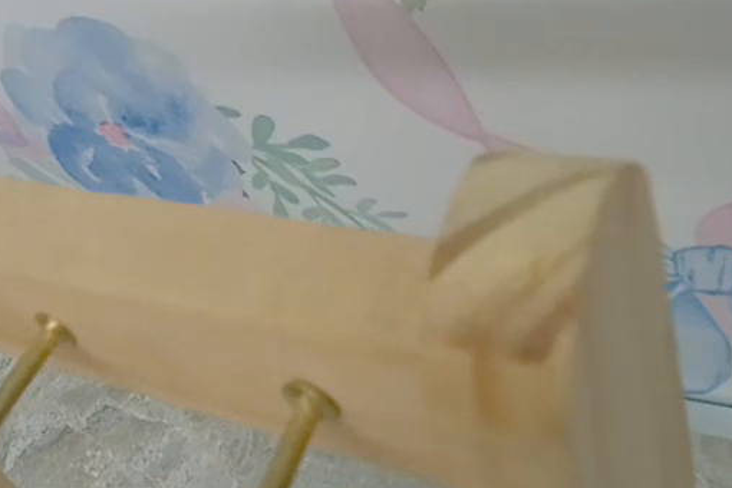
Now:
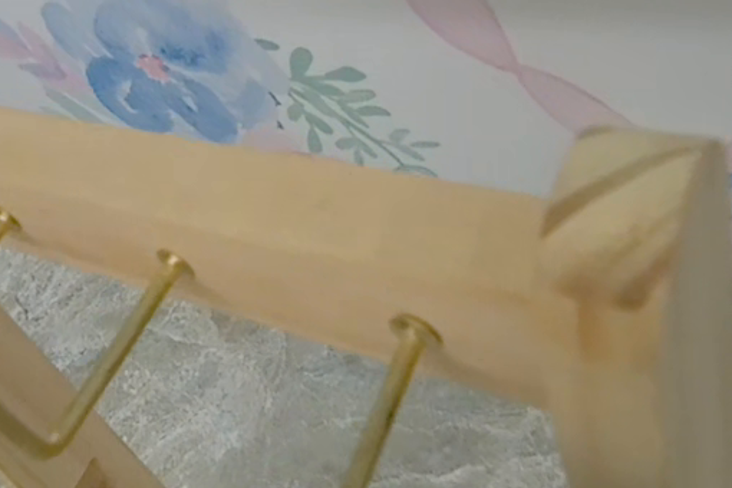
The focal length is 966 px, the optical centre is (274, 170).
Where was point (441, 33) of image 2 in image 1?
[404, 100]
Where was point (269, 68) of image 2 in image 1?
[231, 135]
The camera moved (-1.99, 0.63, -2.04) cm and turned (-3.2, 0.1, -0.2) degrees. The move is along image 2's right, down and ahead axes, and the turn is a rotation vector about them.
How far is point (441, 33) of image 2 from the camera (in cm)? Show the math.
Match in image 1: (404, 100)
Lens distortion: small, but non-square pixels can throw off triangulation
Depth ≈ 43.8 cm
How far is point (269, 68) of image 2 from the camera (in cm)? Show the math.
Match in image 1: (231, 135)
Lens distortion: small
Without the rotation = (231, 135) rotated by (3.2, -0.1, 0.2) degrees = (229, 81)
Parallax in x = 229 - 269 = -40 px
Pixels from centre = 229 - 274 = -45 px
Depth = (focal length * move right - pixels from centre * move ahead) / parallax = (966 * (-1.99) - (-45) * (-2.04)) / (-40) = (-1922.34 - 91.8) / (-40) = -2014.14 / (-40) = 50.4 cm
